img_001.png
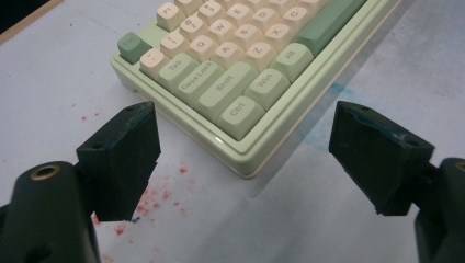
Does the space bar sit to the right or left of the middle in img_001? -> Right.
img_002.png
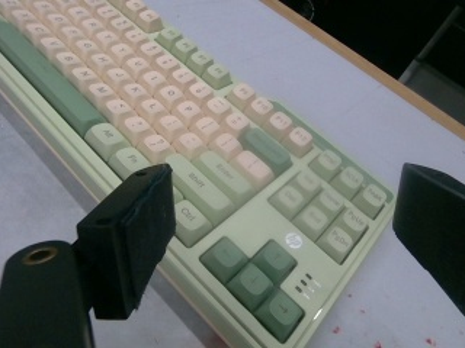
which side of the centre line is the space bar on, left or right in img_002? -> Left.
